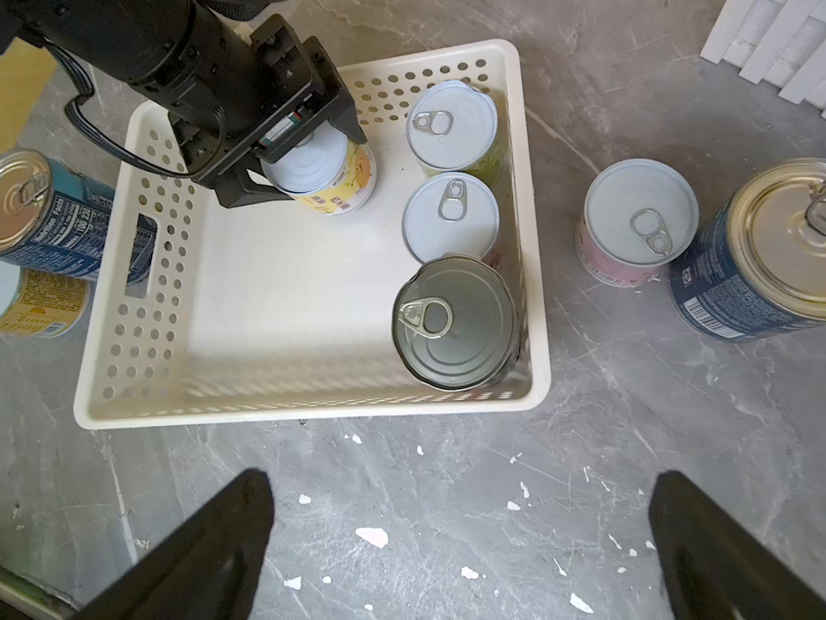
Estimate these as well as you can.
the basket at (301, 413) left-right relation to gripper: left
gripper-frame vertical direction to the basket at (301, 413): down
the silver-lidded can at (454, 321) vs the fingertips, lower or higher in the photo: higher
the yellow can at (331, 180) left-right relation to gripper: left
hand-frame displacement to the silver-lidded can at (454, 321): right: 0.2 centimetres; down: 5.1 centimetres; forward: 13.8 centimetres
